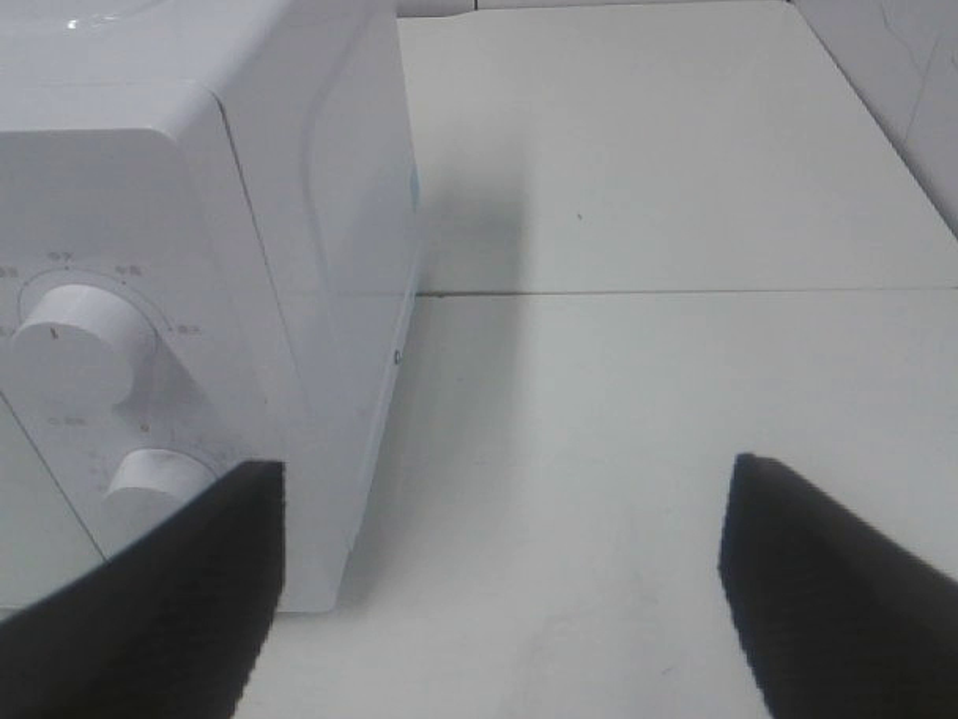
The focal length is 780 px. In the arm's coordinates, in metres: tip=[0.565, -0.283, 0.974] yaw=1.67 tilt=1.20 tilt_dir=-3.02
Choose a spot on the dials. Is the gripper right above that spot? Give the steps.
Dials: pixel (71, 341)
Where the gripper would land: below the picture
Error right in the picture ≈ -0.130 m
Error up in the picture ≈ 0.104 m
Picture right, in the arm's axes = (cos(yaw), sin(yaw)) = (cos(1.67), sin(1.67)) = (-0.099, 0.995)
Picture up, in the arm's axes = (-sin(yaw), cos(yaw)) = (-0.995, -0.099)
Move = error right × picture right + error up × picture up = -0.130 × (-0.099, 0.995) + 0.104 × (-0.995, -0.099) = (-0.091, -0.140) m
Goal = tip + move = (0.565, -0.283) + (-0.091, -0.140) = (0.474, -0.423) m
Length of the move = √((-0.091)² + (-0.140)²) = 0.167 m
Lined up (within 0.02 m)? 0.167 ≥ 0.02, so no
